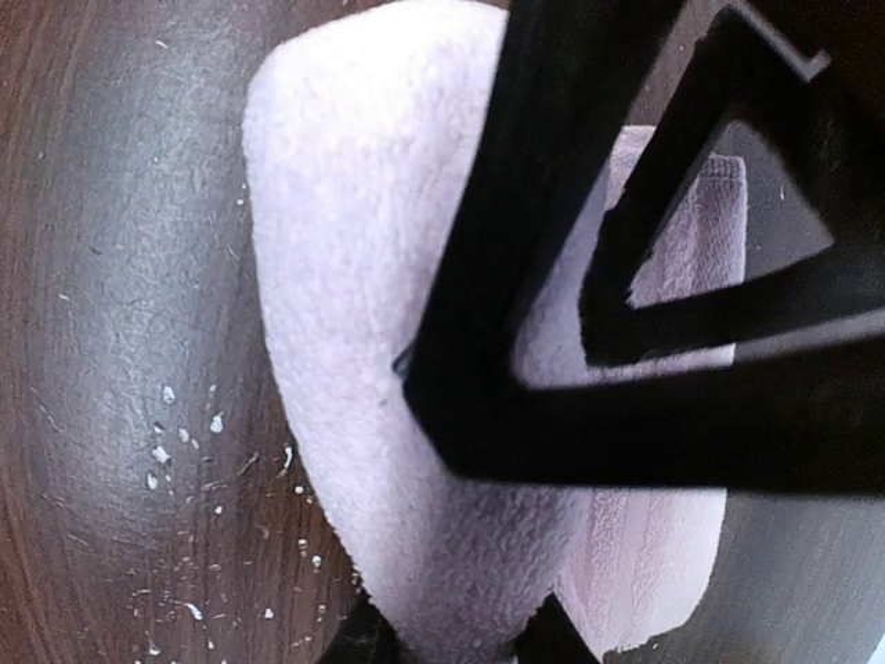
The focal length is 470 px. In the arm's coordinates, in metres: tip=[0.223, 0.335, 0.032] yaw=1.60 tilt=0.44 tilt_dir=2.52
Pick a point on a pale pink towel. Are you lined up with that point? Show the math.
Pale pink towel: pixel (367, 109)
Where the gripper would land: (432, 533)
Error right in the image ≈ -0.019 m
Error up in the image ≈ 0.083 m
Image right, in the arm's axes = (cos(yaw), sin(yaw)) = (cos(1.60), sin(1.60)) = (-0.029, 1.000)
Image up, in the arm's axes = (-sin(yaw), cos(yaw)) = (-1.000, -0.029)
Move = error right × image right + error up × image up = -0.019 × (-0.029, 1.000) + 0.083 × (-1.000, -0.029) = (-0.082, -0.021) m
New position = tip + move = (0.223, 0.335) + (-0.082, -0.021) = (0.141, 0.314) m
Distance to move = √((-0.082)² + (-0.021)²) = 0.085 m
Lined up (within 0.02 m)? 0.085 ≥ 0.02, so no
